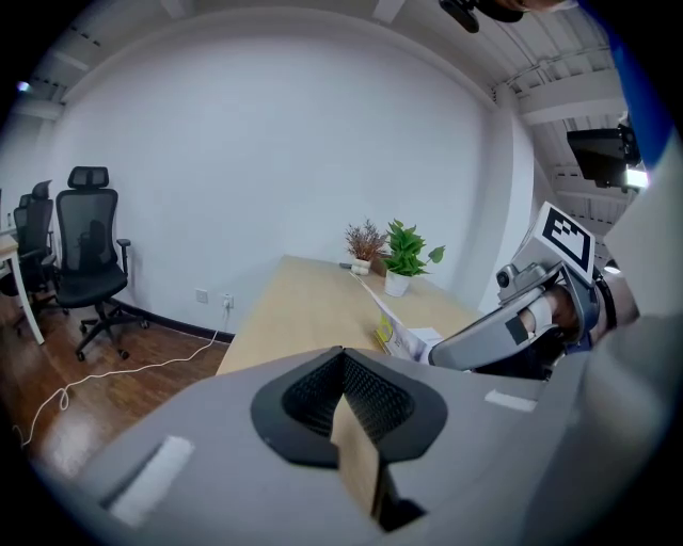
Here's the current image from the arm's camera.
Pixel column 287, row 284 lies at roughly 53.6 cm from the camera.
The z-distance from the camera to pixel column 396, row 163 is 89.7 cm.
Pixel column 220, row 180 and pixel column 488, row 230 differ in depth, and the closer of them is pixel column 220, row 180.
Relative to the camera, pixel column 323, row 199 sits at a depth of 89.2 cm.
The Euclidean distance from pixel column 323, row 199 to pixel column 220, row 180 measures 63.1 cm.
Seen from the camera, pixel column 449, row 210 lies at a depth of 106.5 cm.
